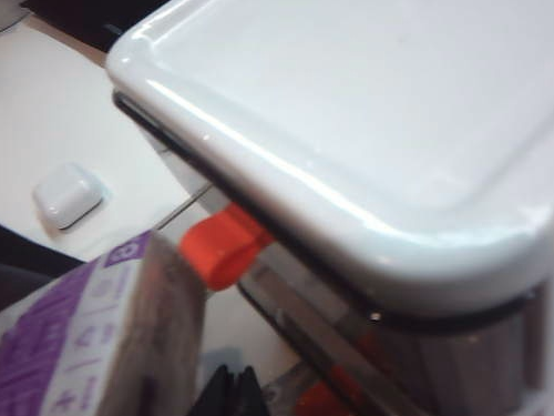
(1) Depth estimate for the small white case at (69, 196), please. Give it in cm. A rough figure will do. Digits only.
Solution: 37
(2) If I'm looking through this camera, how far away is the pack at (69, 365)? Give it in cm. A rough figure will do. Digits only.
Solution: 11
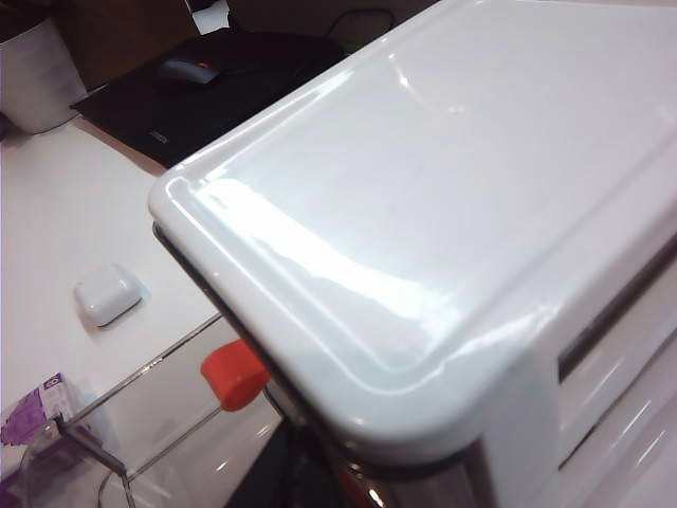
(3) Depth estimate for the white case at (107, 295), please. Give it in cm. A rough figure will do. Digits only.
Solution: 37
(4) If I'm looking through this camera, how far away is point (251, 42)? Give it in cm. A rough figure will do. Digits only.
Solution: 74
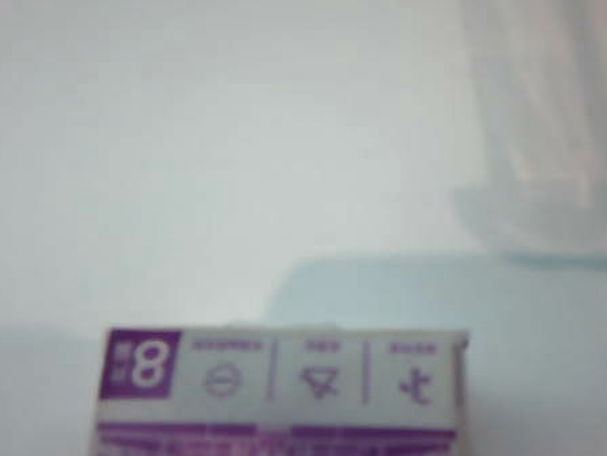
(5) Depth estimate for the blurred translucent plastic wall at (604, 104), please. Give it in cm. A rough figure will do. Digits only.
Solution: 13
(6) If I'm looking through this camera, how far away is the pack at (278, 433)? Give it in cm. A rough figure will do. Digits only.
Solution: 8
